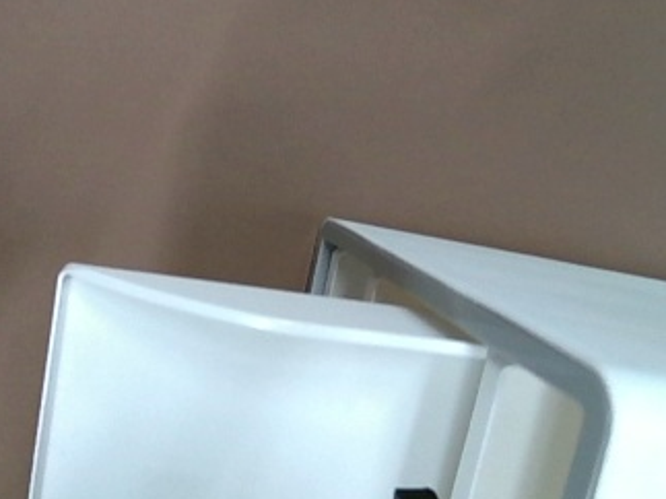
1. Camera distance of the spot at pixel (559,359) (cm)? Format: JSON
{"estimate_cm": 24.9}
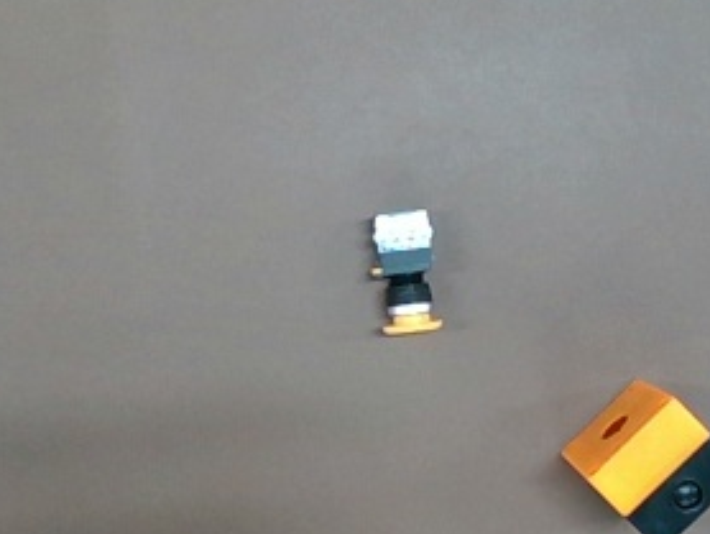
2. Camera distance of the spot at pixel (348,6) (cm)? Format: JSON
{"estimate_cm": 64.3}
